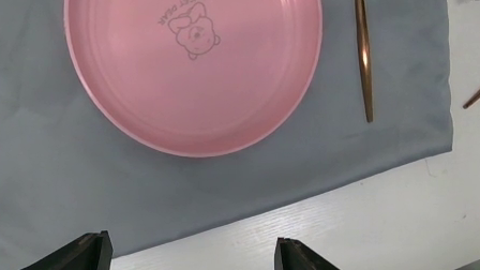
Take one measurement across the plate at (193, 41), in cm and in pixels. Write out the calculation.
Real span ≈ 19.6 cm
Edge pixels: (70, 47), (319, 47)
Apparent span = 319 − 70 = 249 px
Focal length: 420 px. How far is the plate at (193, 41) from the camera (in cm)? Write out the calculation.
Depth = focal length × real span ÷ apparent span = 420 × 19.6 ÷ 249 = 33.1 cm
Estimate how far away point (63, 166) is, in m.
0.33
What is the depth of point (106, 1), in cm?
31.3
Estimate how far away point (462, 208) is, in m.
0.46
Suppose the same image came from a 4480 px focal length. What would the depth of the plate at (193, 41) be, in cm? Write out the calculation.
Depth = focal length × real span ÷ apparent span = 4480 × 19.6 ÷ 249 = 352.6 cm
